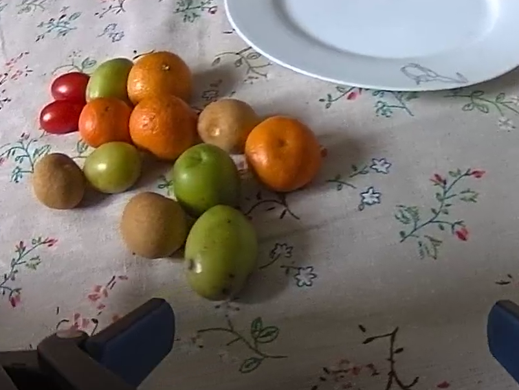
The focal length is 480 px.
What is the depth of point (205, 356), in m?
0.171
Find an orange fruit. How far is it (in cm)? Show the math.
Location: (281, 148)
Edges: (262, 121), (305, 185)
Size in pixels = √((305 - 262)² + (185 - 121)²) = 77 px
Real size ≈ 3.3 cm
Depth = focal length · real size / size in pixels = 480 · 3.3 / 77 = 20.6 cm
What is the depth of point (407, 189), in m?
0.214
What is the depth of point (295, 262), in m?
0.194
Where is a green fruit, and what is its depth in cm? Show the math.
Location: (220, 241)
Edges: (220, 205), (220, 299)
Size in pixels = 299 - 205 = 94 px
Real size ≈ 3.6 cm
Depth = focal length · real size / size in pixels = 480 · 3.6 / 94 = 18.4 cm
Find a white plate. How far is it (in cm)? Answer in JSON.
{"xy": [371, 2], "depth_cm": 29.1}
